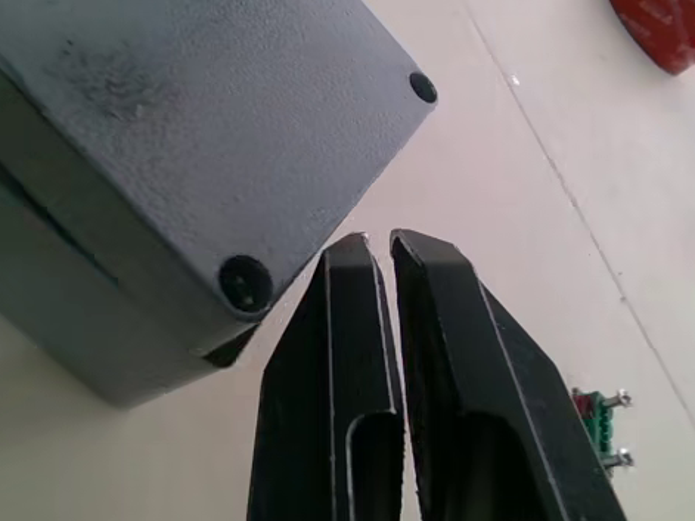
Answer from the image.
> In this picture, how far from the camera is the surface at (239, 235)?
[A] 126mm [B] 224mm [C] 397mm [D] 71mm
D
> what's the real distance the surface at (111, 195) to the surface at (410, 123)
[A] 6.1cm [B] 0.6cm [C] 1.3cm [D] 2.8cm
A
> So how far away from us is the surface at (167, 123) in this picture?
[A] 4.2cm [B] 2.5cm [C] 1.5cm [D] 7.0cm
D
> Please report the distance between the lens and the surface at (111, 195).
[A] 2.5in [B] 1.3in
A
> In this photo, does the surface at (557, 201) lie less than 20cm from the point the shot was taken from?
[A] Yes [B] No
B
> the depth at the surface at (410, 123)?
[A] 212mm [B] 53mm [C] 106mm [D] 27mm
C
